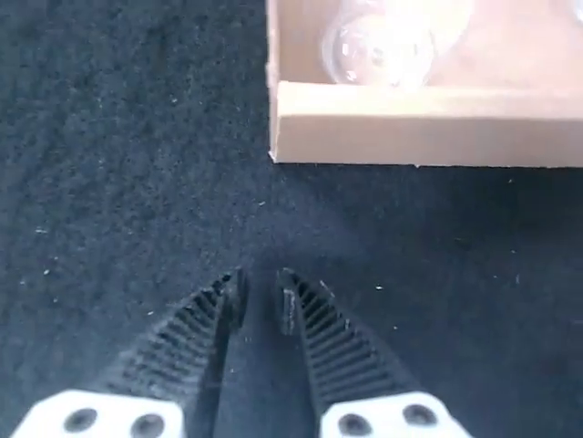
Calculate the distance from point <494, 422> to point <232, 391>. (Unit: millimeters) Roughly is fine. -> approx. 84 millimeters
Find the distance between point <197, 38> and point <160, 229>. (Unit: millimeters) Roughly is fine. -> approx. 67 millimeters
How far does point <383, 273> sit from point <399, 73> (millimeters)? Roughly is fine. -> approx. 68 millimeters
